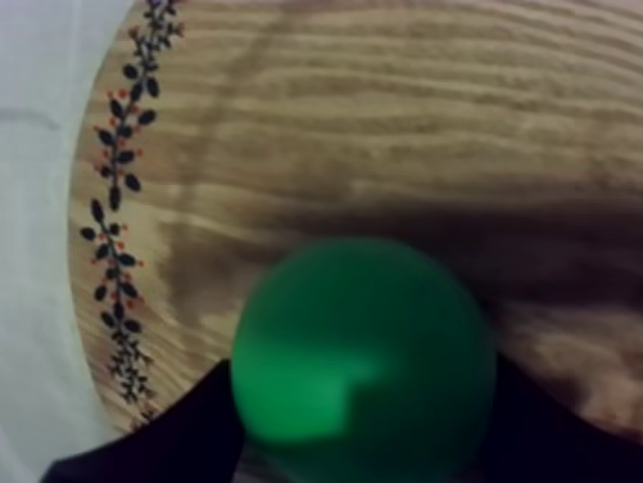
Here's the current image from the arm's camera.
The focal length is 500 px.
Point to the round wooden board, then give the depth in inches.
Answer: (456, 127), 5.9 in
